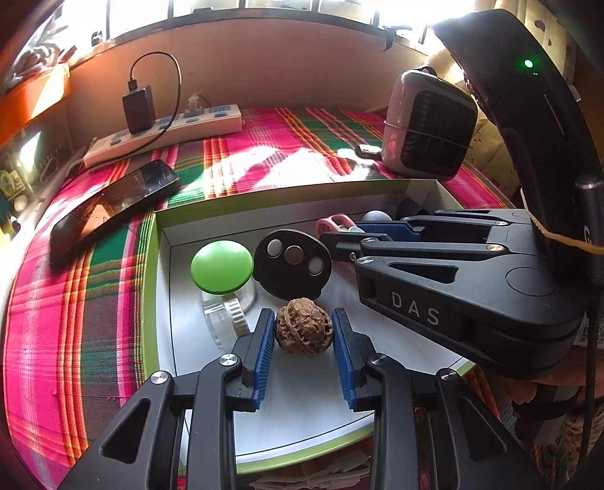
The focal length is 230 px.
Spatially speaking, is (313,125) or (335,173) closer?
(335,173)

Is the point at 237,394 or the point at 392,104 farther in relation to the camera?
the point at 392,104

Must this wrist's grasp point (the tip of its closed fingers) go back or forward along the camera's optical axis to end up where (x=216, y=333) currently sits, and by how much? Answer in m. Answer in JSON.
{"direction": "back", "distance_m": 0.033}

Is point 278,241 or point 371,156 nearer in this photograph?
point 278,241

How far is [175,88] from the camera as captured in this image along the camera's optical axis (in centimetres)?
30.8

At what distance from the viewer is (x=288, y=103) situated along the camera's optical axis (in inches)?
15.88

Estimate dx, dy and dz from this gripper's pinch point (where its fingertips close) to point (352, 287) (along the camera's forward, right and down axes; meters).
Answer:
(0.018, 0.033, -0.015)

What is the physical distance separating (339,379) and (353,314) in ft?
0.13

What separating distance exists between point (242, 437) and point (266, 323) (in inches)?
2.43

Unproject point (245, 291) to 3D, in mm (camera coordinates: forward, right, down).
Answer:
(131, -33, 21)

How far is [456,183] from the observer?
0.28 metres

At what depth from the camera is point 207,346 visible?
0.11m

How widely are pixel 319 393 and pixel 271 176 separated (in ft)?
0.63

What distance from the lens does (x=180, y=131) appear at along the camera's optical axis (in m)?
0.25

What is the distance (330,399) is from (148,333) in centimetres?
9.5

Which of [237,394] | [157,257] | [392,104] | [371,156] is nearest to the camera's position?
[237,394]

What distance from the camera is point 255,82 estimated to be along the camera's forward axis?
352mm

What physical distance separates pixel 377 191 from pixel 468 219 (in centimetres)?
8.6

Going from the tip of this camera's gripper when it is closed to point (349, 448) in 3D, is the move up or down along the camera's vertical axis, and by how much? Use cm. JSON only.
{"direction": "down", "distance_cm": 6.4}

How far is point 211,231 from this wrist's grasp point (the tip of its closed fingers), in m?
0.09

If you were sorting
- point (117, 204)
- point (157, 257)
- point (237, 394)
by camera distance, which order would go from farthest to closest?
point (117, 204)
point (157, 257)
point (237, 394)

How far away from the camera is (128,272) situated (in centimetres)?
13.6

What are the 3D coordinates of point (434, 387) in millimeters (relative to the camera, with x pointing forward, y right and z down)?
(63, 47, 47)

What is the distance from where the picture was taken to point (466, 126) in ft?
0.62

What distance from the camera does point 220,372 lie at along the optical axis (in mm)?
70

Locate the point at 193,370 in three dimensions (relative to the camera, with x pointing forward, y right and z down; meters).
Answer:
(0.103, -0.058, 0.061)

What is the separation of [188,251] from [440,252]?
0.497 ft
